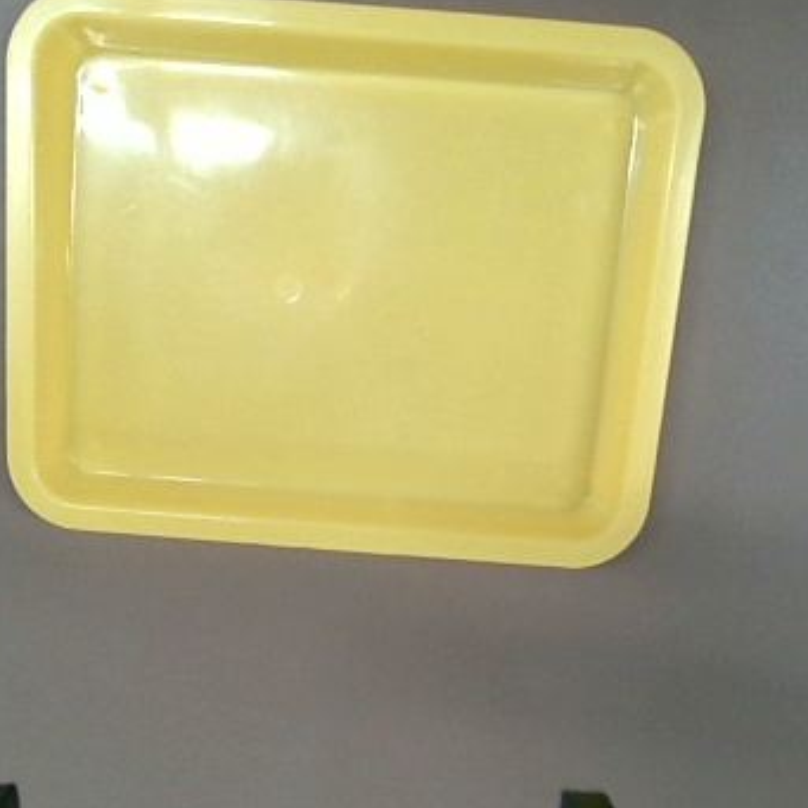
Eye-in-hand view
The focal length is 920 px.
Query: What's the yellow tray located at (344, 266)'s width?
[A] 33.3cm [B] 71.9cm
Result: A
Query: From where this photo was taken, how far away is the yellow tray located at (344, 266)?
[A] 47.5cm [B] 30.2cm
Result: A
